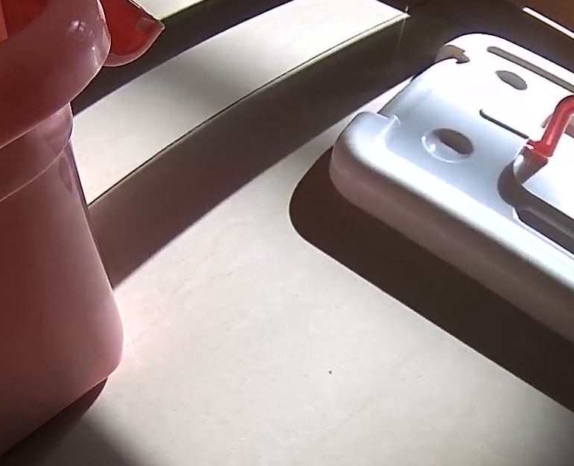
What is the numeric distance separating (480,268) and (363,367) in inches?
3.01

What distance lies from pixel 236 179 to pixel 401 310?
114mm

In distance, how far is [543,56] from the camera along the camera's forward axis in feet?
1.326

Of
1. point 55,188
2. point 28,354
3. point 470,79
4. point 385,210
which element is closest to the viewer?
point 55,188

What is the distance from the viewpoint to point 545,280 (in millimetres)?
240

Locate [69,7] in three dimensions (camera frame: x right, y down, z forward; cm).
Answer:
(-4.9, -5.2, 11.1)

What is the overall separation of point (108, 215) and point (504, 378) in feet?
0.698

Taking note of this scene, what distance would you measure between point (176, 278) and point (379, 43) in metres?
0.238

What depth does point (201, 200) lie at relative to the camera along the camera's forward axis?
0.957ft

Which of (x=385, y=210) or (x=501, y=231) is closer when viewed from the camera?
(x=501, y=231)

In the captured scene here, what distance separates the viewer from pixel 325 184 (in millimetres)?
299

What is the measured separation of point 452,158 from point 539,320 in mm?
97

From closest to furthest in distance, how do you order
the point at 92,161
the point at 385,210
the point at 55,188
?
the point at 55,188 → the point at 385,210 → the point at 92,161

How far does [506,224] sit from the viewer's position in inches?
10.18

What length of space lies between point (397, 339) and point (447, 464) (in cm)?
6.0

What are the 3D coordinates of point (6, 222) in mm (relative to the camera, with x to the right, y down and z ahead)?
(-73, -6, 133)

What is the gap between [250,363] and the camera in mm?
234

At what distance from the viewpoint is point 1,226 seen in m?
0.133

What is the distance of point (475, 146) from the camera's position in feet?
0.970

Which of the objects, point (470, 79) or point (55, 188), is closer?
point (55, 188)

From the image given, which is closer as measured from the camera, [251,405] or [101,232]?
[251,405]

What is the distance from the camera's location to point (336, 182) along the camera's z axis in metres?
0.294

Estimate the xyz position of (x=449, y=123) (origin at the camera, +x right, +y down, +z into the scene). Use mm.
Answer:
(89, -65, 307)
